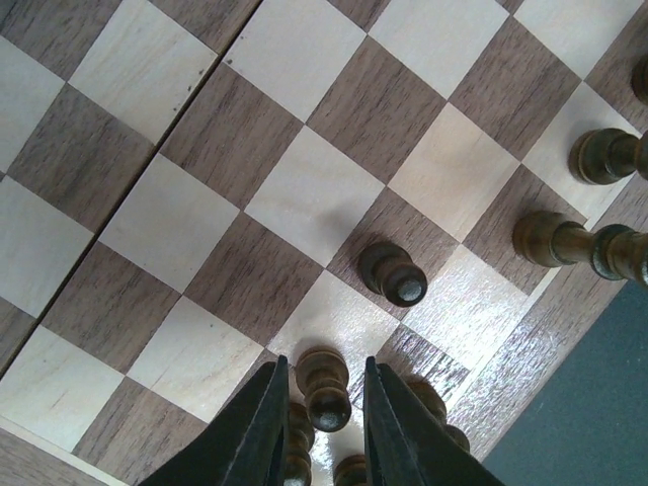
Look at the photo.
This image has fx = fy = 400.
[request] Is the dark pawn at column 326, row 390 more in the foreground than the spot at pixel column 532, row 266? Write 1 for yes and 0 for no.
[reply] 1
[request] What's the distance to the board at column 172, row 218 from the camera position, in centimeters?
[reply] I'd estimate 11.3 cm.
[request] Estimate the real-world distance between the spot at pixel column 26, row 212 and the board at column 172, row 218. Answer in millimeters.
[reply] Estimated: 40 mm.
